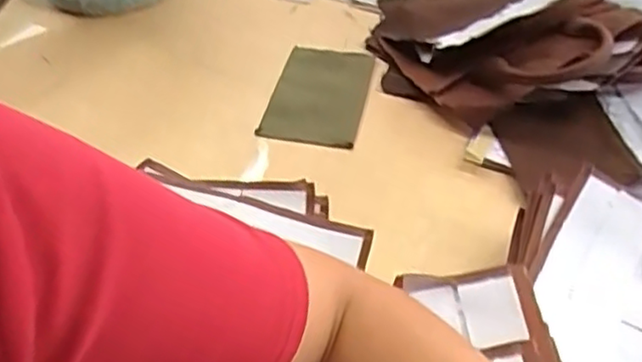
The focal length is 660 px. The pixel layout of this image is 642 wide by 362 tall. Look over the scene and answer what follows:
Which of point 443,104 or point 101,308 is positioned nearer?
point 101,308

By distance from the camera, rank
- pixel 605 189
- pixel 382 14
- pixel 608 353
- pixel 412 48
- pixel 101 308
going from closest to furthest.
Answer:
pixel 101 308 < pixel 608 353 < pixel 605 189 < pixel 412 48 < pixel 382 14

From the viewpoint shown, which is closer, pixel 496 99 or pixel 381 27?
pixel 496 99

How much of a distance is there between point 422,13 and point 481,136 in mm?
266

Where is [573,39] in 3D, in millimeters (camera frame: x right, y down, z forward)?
(277, -155, 722)

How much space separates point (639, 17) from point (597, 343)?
1.422 feet

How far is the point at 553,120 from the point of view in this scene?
2.425 ft

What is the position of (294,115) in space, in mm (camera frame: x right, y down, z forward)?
(-30, -74, 749)

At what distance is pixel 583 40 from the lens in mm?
716

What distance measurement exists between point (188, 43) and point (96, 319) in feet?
2.357

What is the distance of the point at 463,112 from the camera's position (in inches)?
29.18

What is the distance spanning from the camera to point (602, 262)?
20.08 inches

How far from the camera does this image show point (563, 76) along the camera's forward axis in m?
0.686

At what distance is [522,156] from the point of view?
28.42 inches

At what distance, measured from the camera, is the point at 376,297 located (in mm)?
301

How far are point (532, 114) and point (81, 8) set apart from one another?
631mm

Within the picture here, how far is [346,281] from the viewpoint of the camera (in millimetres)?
306

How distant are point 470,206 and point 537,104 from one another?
175 millimetres

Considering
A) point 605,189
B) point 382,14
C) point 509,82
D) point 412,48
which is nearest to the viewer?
point 605,189

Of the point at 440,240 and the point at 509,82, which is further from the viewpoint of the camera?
the point at 509,82

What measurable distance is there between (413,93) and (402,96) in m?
0.014

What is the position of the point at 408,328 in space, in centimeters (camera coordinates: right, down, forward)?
(3.8, 6.4, 28.7)

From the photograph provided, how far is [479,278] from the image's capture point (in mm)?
382
